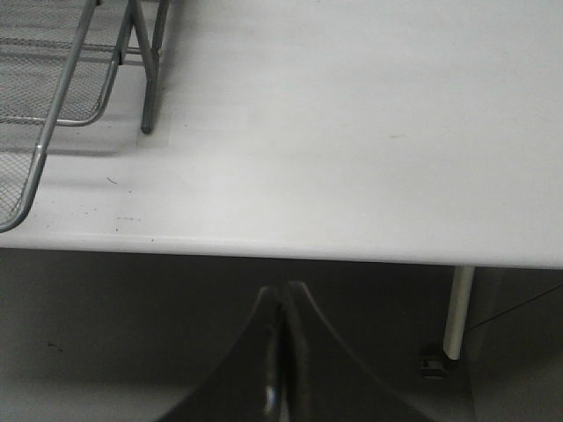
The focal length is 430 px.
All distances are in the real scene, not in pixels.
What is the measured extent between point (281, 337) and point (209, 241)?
28.9 cm

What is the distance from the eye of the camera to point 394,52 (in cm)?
48.0

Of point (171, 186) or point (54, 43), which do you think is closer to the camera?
point (171, 186)

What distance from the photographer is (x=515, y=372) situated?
0.70 metres

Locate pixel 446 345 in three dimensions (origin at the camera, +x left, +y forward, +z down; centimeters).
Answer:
(-32.2, 84.0, 27.9)

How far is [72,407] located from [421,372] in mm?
811

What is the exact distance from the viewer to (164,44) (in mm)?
470

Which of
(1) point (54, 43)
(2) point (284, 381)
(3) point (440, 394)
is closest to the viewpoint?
(2) point (284, 381)

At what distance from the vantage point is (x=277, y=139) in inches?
16.58

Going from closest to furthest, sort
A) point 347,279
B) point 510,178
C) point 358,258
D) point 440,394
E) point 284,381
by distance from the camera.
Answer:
point 284,381 → point 358,258 → point 510,178 → point 347,279 → point 440,394

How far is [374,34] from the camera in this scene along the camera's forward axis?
1.613 ft

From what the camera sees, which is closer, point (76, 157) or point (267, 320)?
point (267, 320)

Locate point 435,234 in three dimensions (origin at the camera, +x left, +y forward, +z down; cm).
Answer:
(-13.8, 38.2, 2.9)

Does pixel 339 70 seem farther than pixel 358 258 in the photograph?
Yes

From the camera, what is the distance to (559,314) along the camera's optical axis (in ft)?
1.91

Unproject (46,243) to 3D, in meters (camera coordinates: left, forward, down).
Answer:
(0.195, 0.367, 0.035)

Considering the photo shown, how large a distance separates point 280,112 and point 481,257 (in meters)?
0.23

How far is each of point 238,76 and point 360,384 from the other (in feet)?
1.39

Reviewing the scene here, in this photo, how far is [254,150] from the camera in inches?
16.29

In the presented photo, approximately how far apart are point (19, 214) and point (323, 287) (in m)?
0.73

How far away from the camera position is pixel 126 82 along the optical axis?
44.4 cm

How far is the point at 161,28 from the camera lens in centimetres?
46.1

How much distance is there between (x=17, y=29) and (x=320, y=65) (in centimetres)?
32.2
